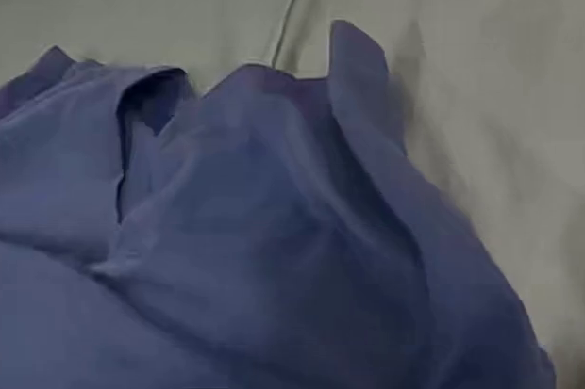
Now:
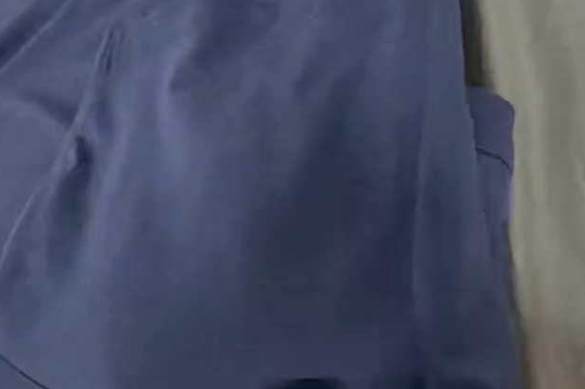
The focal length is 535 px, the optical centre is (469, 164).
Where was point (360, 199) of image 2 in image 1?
out of view
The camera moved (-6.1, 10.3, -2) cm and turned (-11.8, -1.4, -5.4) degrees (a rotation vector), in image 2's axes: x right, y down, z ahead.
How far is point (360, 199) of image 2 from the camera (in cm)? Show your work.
In image 1: out of view, so can't triangulate
Depth by eye ≈ 21.1 cm
